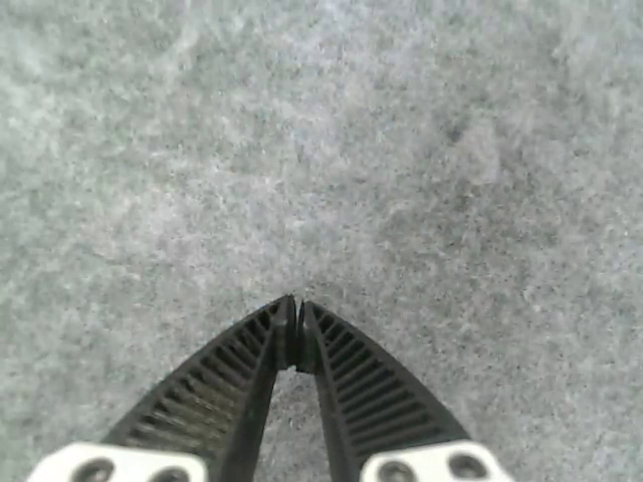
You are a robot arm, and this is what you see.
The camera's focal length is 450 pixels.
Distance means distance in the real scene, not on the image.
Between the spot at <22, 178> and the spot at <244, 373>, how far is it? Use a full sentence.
Taking depth into account, the spot at <244, 373> and the spot at <22, 178> are 0.084 m apart.
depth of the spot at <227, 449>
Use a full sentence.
From the lens, the spot at <227, 449> is about 0.076 m away.
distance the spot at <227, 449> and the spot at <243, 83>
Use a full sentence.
distance from the spot at <227, 449> to the spot at <243, 83> is roughly 0.102 m
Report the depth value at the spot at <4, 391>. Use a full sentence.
Relative to the camera, the spot at <4, 391> sits at a depth of 0.120 m.
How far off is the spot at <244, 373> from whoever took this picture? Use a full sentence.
Measured from the camera, the spot at <244, 373> is 0.098 m away.
